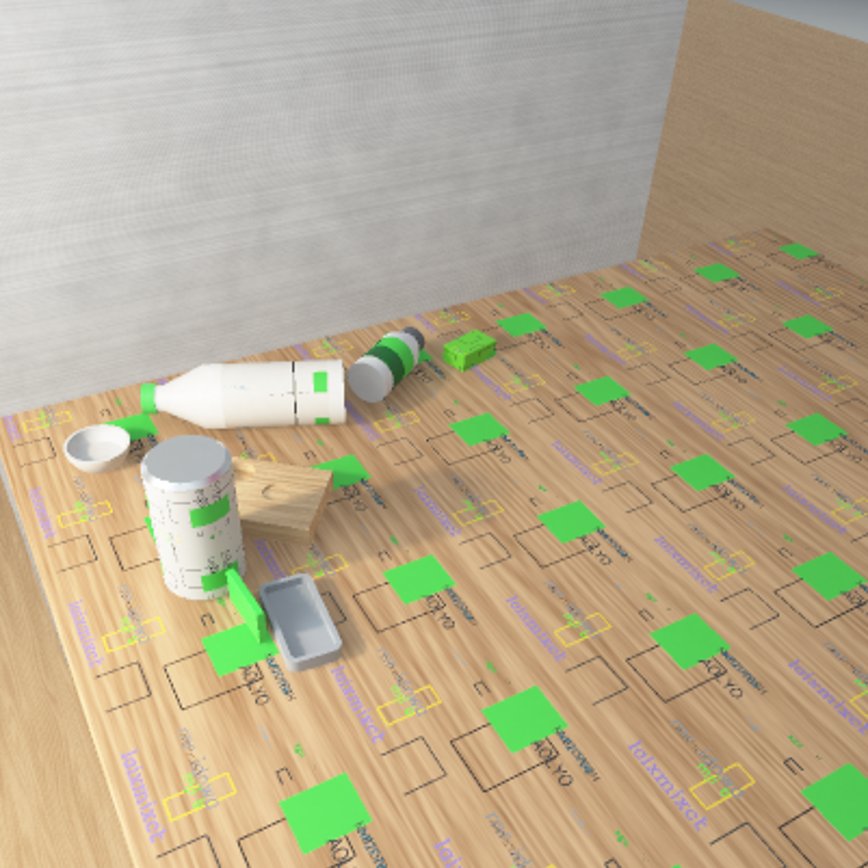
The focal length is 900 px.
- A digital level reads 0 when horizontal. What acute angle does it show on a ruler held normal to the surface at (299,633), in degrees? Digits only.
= 89
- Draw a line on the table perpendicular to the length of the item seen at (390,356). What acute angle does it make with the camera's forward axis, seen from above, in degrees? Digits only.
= 63
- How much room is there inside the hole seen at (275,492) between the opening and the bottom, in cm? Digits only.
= 0.3
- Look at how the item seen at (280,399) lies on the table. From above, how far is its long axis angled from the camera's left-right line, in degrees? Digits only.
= 7
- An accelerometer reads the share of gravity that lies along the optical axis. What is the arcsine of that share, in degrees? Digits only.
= 36
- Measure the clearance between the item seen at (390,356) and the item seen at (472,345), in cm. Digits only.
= 2.1
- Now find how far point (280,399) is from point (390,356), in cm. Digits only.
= 13.4
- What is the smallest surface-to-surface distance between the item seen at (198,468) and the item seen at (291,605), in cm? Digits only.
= 2.2
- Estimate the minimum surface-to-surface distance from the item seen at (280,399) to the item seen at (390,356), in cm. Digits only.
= 1.1
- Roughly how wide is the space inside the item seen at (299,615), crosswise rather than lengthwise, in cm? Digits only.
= 3.5
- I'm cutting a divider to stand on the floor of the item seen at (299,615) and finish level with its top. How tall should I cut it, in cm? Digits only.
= 0.8
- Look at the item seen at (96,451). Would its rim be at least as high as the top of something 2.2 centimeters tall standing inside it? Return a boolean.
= False
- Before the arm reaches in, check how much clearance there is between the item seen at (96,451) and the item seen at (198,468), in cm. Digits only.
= 13.2
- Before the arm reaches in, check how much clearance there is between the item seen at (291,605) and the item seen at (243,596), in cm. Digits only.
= 0.6
